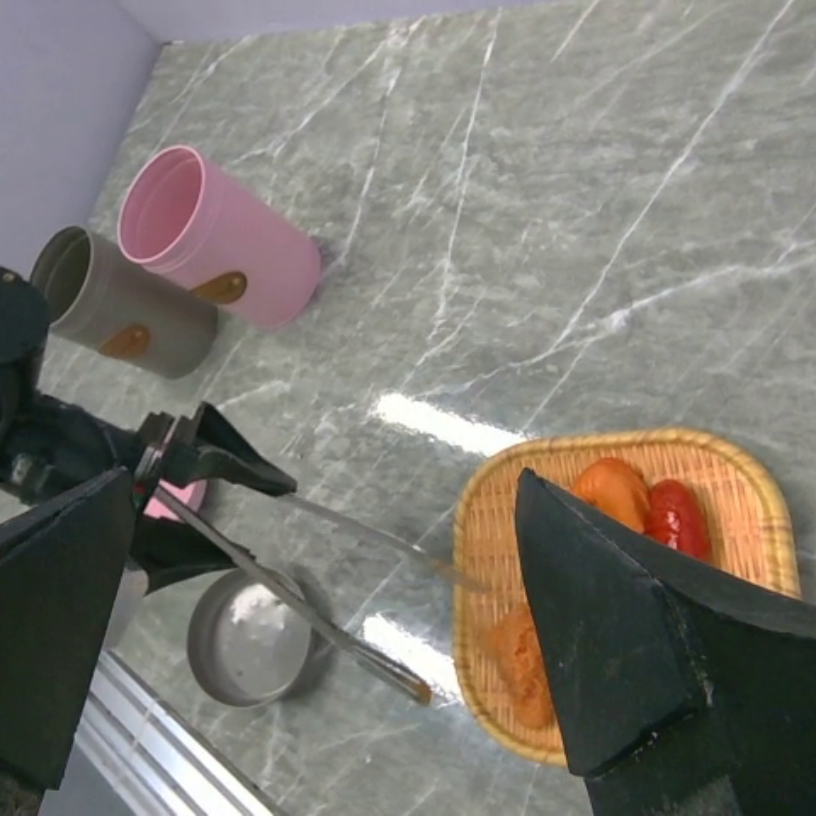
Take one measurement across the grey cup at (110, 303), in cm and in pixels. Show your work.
Physical size: about 18.5 cm
Opposite edges: (37, 258), (202, 360)
Apparent size = sqrt((202 - 37)^2 + (360 - 258)^2) = 194 px
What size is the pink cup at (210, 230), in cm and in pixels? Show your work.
Physical size: about 18.2 cm
Opposite edges: (131, 187), (313, 288)
Apparent size = sqrt((313 - 131)^2 + (288 - 187)^2) = 208 px
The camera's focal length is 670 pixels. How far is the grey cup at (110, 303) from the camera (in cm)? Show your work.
Distance = focal length * physical size / apparent size = 670 * 18.5 / 194 = 63.9 cm
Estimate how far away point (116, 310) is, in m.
0.607
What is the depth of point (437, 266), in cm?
56.8
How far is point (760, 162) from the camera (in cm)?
44.2
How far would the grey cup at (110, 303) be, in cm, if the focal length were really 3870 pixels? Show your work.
Distance = focal length * physical size / apparent size = 3870 * 18.5 / 194 = 369.0 cm
